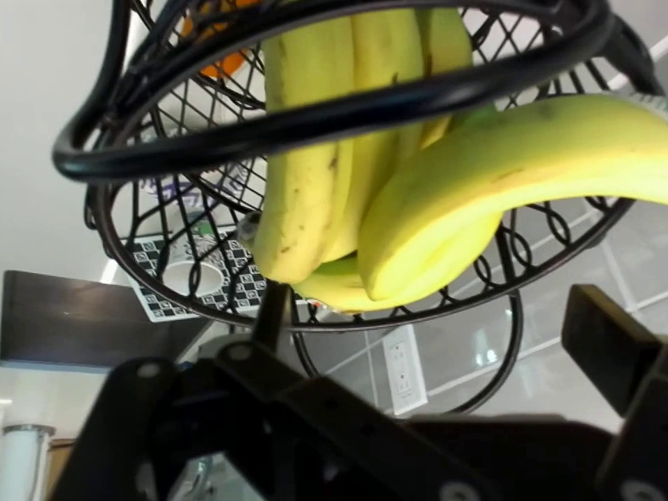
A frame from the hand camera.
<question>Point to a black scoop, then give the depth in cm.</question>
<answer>No black scoop visible.</answer>
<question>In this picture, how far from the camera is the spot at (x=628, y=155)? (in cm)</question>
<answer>~17.1 cm.</answer>
